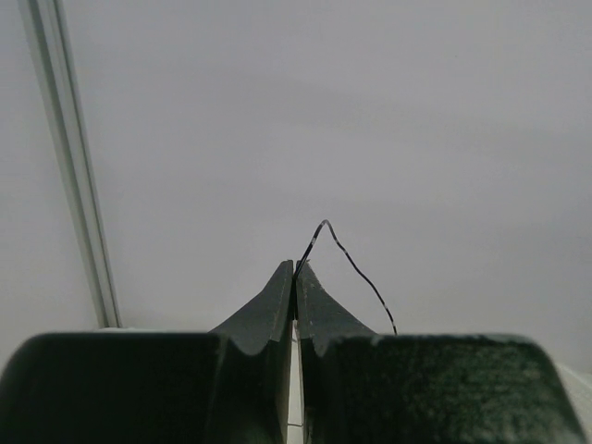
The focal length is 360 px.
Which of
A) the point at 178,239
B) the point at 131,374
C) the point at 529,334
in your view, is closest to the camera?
the point at 131,374

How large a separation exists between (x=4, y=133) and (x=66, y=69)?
0.11 m

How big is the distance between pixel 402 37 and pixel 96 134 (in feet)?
1.35

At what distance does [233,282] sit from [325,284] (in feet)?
0.56

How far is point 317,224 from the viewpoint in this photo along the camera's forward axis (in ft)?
1.93

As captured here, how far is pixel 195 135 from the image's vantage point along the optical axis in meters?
0.49

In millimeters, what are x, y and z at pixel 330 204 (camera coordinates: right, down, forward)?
(50, -35, 565)

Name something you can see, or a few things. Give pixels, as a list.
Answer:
- thin black cable (356,268)

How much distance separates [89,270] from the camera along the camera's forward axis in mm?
601

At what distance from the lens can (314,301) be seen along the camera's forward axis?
0.328 ft

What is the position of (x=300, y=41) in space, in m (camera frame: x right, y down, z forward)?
(0.002, -0.221, 0.428)

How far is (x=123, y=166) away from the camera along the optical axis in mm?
514

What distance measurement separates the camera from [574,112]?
491mm

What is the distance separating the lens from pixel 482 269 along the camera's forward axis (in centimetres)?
66.7

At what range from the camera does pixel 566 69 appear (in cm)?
45.9

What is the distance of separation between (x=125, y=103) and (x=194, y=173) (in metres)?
0.12

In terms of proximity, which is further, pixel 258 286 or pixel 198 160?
pixel 258 286

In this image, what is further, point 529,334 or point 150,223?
point 529,334
